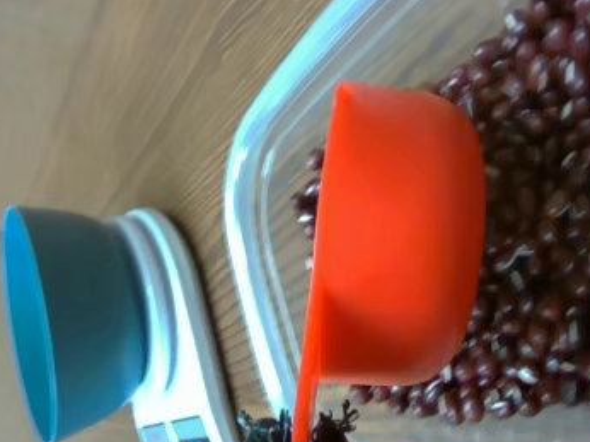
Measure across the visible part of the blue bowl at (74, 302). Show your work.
Real span ≈ 13.8 cm
Edge pixels: (56, 210), (97, 419)
Apparent span = √((97 − 56)² + (419 − 210)²) = 213 px
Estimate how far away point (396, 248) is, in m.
0.09
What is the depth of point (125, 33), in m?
0.46
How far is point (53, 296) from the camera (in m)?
0.32
